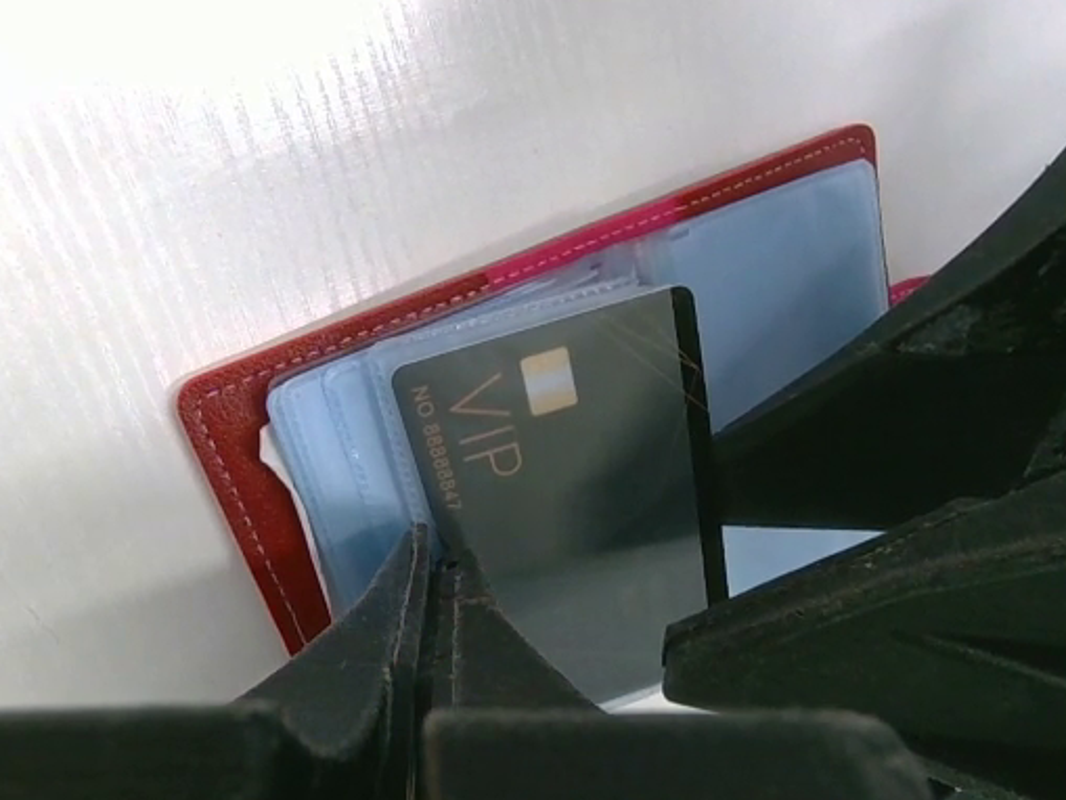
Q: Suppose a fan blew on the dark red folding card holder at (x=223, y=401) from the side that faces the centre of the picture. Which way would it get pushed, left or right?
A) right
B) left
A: B
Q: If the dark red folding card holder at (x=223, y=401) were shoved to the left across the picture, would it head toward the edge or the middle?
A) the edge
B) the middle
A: A
